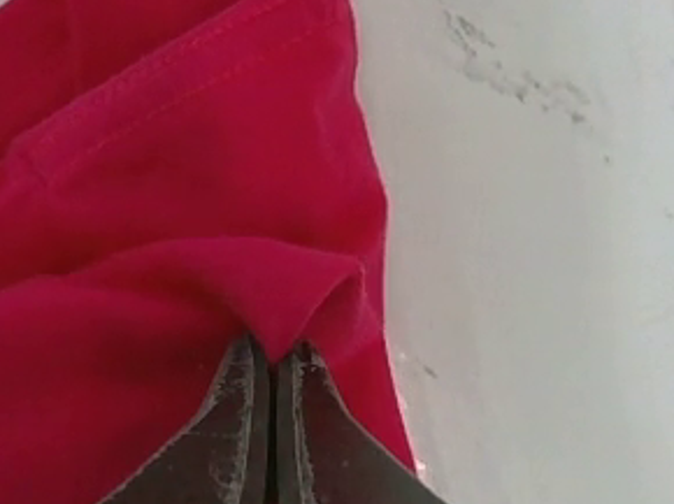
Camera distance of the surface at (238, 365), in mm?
130 mm
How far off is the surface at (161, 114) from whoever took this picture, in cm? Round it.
17 cm
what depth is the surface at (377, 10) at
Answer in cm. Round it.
21 cm
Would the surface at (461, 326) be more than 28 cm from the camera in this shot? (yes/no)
No
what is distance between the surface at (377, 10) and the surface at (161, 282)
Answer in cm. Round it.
9 cm
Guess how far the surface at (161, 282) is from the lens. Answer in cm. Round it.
15 cm
